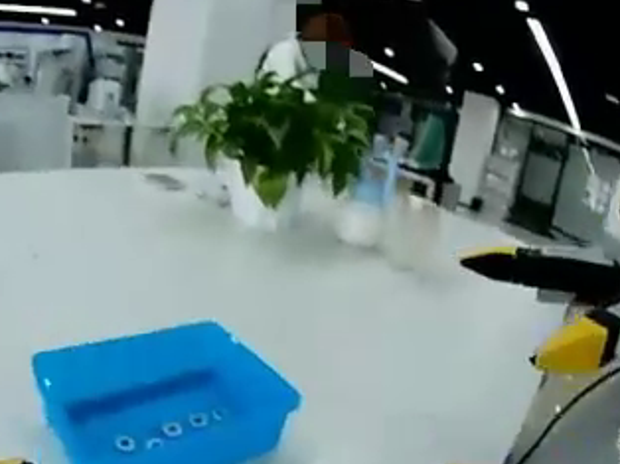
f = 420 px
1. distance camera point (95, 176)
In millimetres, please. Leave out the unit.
990
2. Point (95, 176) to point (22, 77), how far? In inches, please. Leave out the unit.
183.4
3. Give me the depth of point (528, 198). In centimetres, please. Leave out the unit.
527.8
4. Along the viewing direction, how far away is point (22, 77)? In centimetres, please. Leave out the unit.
407.0
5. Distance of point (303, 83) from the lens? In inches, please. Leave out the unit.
31.1
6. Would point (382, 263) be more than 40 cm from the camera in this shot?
yes
